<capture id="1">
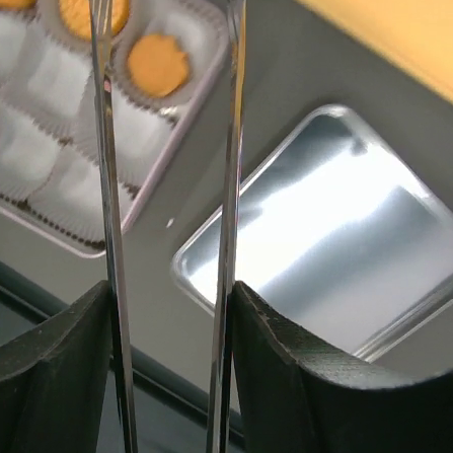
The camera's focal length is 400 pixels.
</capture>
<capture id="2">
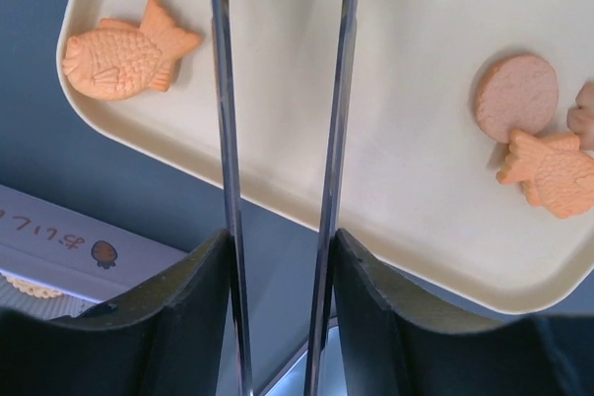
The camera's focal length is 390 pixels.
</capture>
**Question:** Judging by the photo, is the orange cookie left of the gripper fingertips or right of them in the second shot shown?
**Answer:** right

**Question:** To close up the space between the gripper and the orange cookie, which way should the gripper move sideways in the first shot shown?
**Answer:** left

